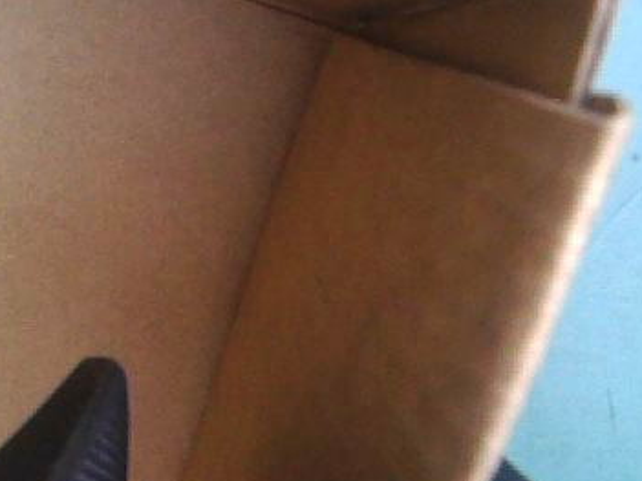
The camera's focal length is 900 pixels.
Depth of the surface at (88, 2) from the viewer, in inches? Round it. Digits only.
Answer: 7
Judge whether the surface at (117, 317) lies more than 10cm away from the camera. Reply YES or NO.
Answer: YES
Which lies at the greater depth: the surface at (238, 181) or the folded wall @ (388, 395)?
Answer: surface at (238, 181)
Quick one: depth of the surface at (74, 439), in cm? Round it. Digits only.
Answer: 9
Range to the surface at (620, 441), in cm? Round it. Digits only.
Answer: 21
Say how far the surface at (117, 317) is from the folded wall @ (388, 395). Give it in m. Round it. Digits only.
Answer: 0.10
